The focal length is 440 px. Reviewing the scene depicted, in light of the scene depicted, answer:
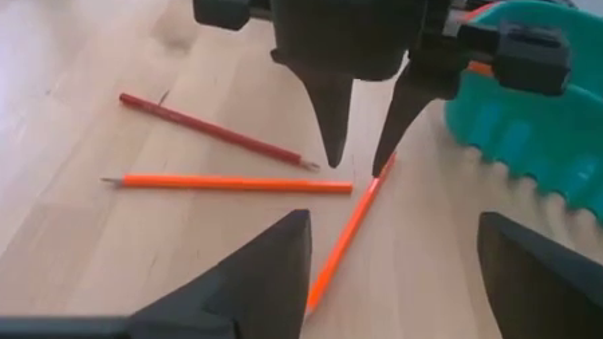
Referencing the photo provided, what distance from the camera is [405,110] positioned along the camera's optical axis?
22.4 centimetres

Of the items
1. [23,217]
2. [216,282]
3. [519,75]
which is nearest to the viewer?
[216,282]

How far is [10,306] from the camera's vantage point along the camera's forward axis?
249mm

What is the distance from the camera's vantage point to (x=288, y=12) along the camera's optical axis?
157 mm

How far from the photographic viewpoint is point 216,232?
293mm

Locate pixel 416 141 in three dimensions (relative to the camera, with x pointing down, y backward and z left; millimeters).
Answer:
(-25, -379, -101)

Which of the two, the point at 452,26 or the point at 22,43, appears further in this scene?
the point at 22,43

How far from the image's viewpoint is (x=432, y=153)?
368mm

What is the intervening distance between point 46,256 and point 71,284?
0.027 metres

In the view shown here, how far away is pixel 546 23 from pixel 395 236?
258 mm

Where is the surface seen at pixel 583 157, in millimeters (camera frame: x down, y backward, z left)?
(-9, -292, -202)

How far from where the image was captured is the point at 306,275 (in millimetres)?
108

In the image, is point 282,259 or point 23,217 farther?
point 23,217

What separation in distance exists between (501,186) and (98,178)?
30.6cm

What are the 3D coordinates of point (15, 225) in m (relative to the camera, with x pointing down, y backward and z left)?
(0.034, -0.285, 0.173)

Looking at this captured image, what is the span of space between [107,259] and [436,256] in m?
0.207

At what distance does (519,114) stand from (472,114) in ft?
0.136

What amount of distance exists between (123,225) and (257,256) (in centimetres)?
23.4

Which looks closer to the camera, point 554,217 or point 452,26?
point 452,26

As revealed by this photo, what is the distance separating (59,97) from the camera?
0.377 metres

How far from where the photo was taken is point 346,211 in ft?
1.033

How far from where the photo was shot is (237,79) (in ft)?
1.371

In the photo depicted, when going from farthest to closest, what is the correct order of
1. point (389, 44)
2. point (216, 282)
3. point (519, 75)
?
point (519, 75), point (389, 44), point (216, 282)
